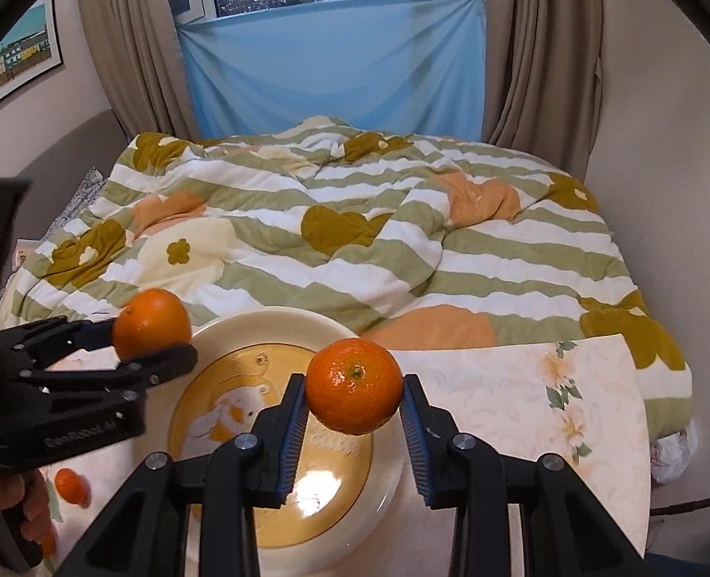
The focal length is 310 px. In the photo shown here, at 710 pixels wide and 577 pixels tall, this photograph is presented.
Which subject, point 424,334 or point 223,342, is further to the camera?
point 424,334

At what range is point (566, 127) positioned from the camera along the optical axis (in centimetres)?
87.3

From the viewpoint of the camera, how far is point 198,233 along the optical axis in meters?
0.627

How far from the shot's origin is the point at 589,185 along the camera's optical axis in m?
0.869

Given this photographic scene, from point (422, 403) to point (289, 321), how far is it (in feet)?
0.531

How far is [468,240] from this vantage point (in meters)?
0.622

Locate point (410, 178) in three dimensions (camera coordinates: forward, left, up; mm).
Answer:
(754, -145, 290)

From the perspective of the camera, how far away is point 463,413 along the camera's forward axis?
7.98 inches

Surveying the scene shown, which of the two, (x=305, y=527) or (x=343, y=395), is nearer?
(x=343, y=395)

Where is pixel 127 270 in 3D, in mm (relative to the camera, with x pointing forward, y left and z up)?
(617, 577, 55)

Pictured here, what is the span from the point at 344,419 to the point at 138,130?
1667mm

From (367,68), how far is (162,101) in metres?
0.928

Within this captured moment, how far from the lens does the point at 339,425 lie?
0.102 metres

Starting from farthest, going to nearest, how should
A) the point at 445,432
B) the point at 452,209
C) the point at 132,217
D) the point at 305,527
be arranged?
the point at 132,217 > the point at 452,209 > the point at 305,527 > the point at 445,432

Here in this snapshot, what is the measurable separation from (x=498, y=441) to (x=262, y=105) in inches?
58.85

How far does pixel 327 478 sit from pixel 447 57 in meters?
1.374

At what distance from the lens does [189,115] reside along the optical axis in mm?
1086

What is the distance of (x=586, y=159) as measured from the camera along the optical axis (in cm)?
85.6

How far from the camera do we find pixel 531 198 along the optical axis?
684mm

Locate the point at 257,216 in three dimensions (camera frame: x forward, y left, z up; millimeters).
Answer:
(664, 224, 168)

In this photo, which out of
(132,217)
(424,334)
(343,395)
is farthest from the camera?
(132,217)

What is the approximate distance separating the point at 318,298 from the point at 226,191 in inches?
20.07

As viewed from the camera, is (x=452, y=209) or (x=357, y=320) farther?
(x=452, y=209)
